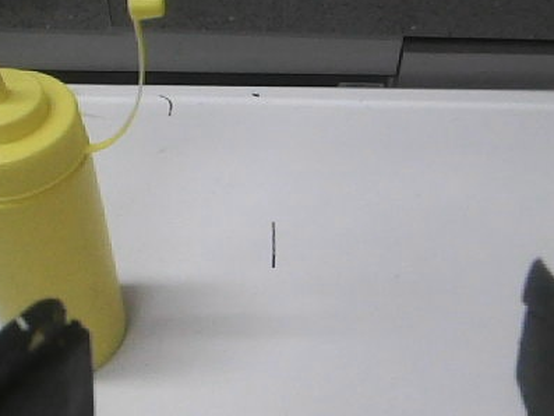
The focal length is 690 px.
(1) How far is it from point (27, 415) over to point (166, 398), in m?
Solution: 0.288
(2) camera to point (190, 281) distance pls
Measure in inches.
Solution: 16.8
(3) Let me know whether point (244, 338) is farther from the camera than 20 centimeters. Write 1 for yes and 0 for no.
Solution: 1
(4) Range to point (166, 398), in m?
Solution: 0.373
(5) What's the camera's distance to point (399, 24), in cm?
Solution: 50.8
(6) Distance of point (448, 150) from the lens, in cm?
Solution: 51.4
